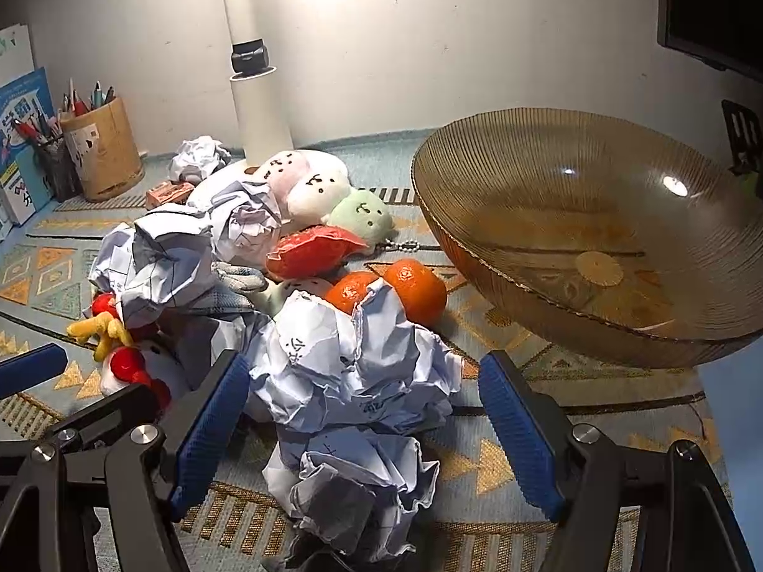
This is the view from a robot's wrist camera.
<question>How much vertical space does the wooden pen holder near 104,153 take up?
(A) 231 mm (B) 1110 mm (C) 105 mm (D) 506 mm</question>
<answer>C</answer>
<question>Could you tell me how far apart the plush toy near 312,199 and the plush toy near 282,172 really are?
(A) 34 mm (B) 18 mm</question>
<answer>A</answer>
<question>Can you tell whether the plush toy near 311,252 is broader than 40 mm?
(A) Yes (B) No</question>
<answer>B</answer>
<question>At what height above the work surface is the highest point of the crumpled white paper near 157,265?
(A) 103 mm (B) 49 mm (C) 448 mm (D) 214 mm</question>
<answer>A</answer>
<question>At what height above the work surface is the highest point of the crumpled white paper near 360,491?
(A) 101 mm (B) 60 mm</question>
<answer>B</answer>
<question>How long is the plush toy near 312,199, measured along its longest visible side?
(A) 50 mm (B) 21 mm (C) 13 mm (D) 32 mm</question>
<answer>A</answer>
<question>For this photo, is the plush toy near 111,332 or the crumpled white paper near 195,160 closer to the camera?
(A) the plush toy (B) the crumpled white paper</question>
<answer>A</answer>
